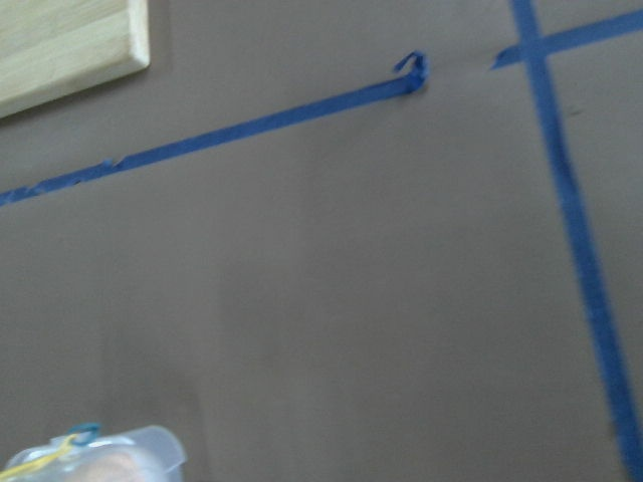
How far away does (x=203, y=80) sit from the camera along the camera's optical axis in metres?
0.30

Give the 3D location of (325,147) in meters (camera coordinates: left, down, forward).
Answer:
(-0.001, -0.053, 0.265)

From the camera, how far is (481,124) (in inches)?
9.30

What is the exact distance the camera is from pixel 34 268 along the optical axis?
331 millimetres

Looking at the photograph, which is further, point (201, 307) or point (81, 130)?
point (81, 130)

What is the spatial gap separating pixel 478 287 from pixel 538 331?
0.03 metres

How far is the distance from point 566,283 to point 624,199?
46 mm

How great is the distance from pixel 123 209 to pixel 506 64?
24.8 cm

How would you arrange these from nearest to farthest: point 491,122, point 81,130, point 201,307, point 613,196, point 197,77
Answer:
1. point 613,196
2. point 491,122
3. point 201,307
4. point 197,77
5. point 81,130

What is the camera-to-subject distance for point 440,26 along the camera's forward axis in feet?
0.82

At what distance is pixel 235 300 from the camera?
10.72 inches

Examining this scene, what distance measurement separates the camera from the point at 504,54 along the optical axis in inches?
9.31

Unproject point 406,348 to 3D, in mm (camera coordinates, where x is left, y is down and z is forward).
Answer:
(-42, 56, 235)

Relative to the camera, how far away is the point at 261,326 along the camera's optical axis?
0.867 feet

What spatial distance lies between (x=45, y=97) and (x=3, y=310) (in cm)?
15.9

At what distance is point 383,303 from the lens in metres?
0.24

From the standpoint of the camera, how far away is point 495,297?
22.4cm

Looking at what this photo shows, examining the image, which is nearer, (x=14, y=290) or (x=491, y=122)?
(x=491, y=122)

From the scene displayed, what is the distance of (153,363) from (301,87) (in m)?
0.19

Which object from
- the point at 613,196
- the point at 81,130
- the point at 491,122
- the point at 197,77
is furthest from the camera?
the point at 81,130

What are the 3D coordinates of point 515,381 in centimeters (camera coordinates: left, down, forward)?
(-9.0, 6.6, 21.6)

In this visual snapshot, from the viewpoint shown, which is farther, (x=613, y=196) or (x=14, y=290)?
(x=14, y=290)

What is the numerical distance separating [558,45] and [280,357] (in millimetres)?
215
